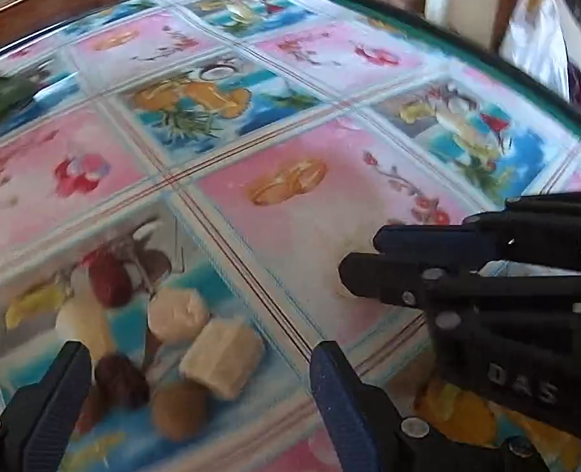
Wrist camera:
<question>Report the depth value at the red date at pixel x=106, y=282. Roughly is fine.</question>
<answer>Roughly 0.16 m from the viewpoint.</answer>
<question>Report the depth value at the point at x=268, y=140. Roughly is fine.</question>
<answer>Roughly 0.25 m from the viewpoint.</answer>
<question>Report the depth value at the beige block at pixel x=223, y=359. Roughly is fine.</question>
<answer>Roughly 0.14 m from the viewpoint.</answer>
<question>Report the depth value at the point at x=382, y=208. Roughly is fine.</question>
<answer>Roughly 0.22 m from the viewpoint.</answer>
<question>Report the depth value at the point at x=406, y=304. Roughly is fine.</question>
<answer>Roughly 0.14 m from the viewpoint.</answer>
<question>Report the depth value at the point at x=422, y=34. Roughly is fine.</question>
<answer>Roughly 0.40 m from the viewpoint.</answer>
<question>Please report the distance between the lens and the point at x=158, y=238. Roughly is fine.</question>
<answer>Close to 0.20 m.</answer>
